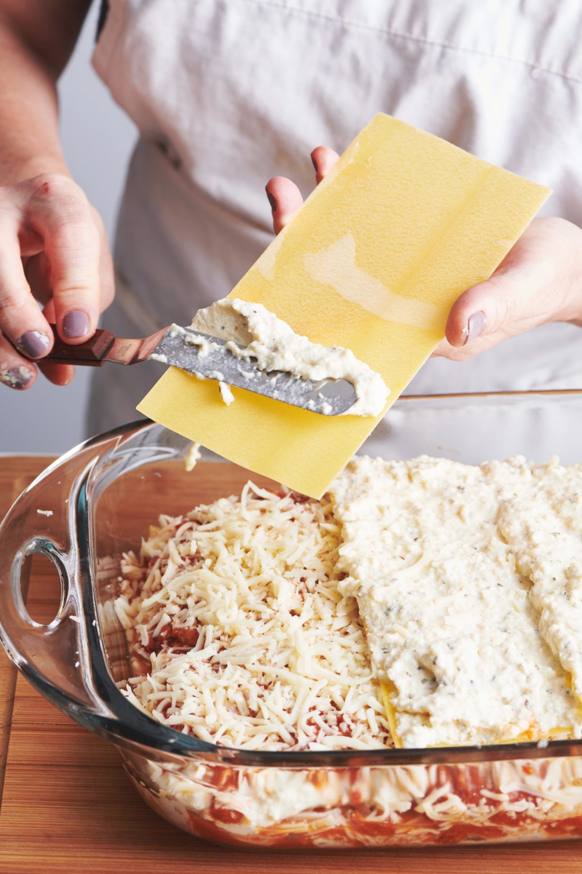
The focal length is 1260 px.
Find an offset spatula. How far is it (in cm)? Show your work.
Location: (207, 367)
Opposite edges: (52, 330), (353, 396)
Apparent span = √((353 − 52)² + (396 − 330)²) = 308 px
Physical span ≈ 14.7 cm
Distance from the camera = focal length × physical span ÷ apparent span = 1260 × 14.7 ÷ 308 = 60.1 cm
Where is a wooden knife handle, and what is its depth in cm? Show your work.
Location: (82, 349)
Opposite edges: (42, 358), (111, 345)
Apparent span = √((111 − 42)² + (358 − 345)²) = 70 px
Physical span ≈ 3.3 cm
Distance from the camera = focal length × physical span ÷ apparent span = 1260 × 3.3 ÷ 70 = 59.4 cm
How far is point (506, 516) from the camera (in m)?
0.667
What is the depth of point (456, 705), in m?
0.566
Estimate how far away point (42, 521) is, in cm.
63.7
